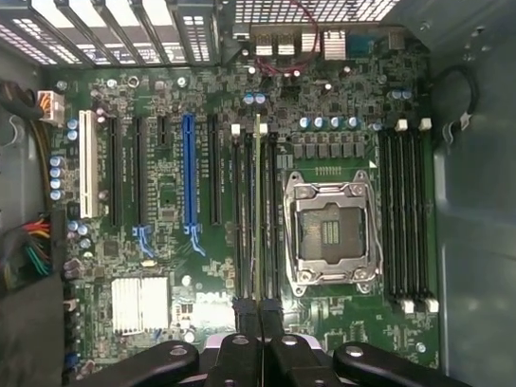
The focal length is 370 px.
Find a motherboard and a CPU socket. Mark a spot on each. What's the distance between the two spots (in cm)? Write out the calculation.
Motherboard: pixel (213, 186), depth: about 31.2 cm
CPU socket: pixel (333, 248), depth: about 31.1 cm
Difference in the image plane: about 11.2 cm
Depth difference = 31.2 - 31.1 = 0.1 cm
Distance = sqrt(difference in the image plane^2 + depth difference^2) = sqrt(11.2^2 + 0.1^2) = 11.2 cm
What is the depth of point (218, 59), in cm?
30.4
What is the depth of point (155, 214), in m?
0.310
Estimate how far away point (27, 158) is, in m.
0.289
